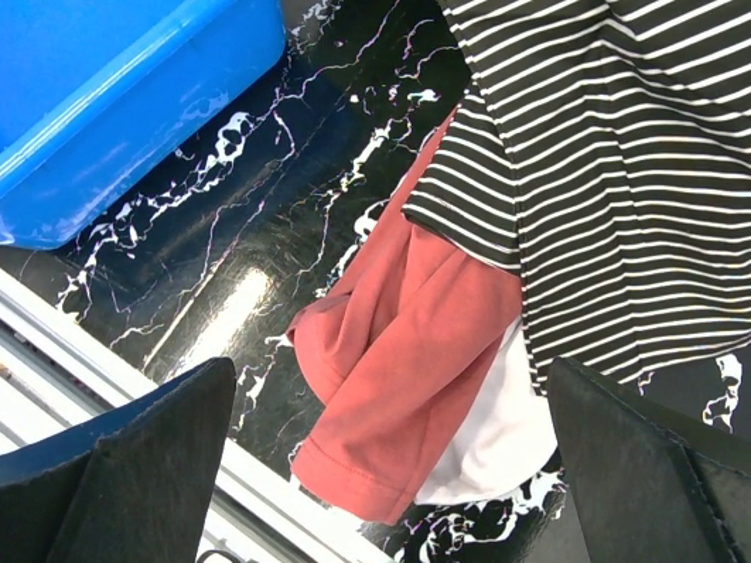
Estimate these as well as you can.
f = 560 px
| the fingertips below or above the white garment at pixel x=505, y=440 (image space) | Above. |
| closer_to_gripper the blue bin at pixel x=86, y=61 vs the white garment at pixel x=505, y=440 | The white garment. |
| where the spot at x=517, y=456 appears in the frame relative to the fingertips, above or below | Below. |
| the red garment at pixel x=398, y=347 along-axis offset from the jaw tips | 112 millimetres. |
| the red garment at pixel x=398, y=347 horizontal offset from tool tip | Right 4 millimetres. |
